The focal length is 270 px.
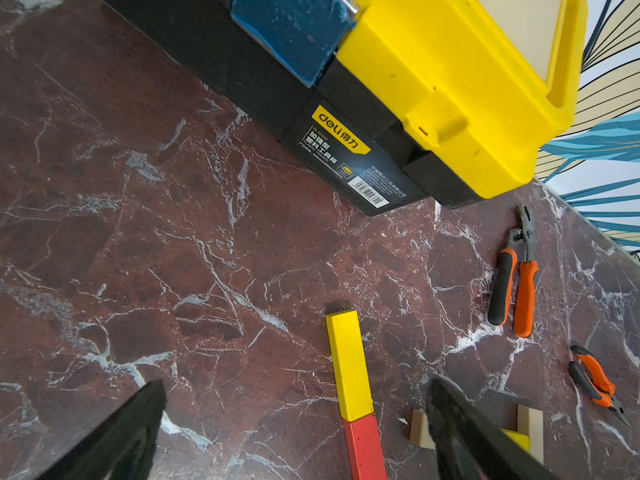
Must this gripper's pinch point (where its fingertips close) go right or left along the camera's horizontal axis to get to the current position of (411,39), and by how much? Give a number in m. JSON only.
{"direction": "right", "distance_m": 0.057}

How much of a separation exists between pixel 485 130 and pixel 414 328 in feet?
0.727

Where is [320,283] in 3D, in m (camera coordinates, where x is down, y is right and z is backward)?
(0.042, -0.001, -0.277)

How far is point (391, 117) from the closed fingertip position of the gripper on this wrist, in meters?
0.158

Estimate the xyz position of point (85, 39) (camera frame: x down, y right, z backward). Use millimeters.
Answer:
(-161, -201, -211)

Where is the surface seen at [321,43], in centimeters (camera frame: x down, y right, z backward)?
(-10.6, 0.0, -15.6)

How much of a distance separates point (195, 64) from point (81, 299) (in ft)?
0.680

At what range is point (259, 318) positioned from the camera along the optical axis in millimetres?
242

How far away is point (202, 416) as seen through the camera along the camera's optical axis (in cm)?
20.7

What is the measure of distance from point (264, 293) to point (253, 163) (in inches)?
4.77

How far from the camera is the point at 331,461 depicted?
0.827 ft

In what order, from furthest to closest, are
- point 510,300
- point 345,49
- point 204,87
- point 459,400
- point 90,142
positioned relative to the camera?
point 510,300
point 204,87
point 90,142
point 345,49
point 459,400

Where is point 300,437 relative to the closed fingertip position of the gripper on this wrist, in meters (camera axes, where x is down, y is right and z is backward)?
(0.116, -0.009, -0.147)

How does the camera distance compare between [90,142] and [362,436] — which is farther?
[362,436]

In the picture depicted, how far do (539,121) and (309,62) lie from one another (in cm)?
13.4

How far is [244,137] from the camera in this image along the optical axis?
0.868 feet

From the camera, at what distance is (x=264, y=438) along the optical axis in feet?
0.745

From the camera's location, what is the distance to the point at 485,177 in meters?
0.187

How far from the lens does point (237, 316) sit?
0.763 feet

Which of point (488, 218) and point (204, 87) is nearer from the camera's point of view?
point (204, 87)

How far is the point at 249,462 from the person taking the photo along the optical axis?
21.9cm

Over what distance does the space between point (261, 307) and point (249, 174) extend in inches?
4.74

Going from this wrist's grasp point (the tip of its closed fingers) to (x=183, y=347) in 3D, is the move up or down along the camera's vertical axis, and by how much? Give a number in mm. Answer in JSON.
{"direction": "down", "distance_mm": 31}

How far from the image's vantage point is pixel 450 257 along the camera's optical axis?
0.376 meters

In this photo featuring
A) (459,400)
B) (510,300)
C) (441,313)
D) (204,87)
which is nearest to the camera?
(459,400)

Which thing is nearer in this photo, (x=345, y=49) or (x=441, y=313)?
(x=345, y=49)

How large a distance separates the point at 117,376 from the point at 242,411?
0.101 m
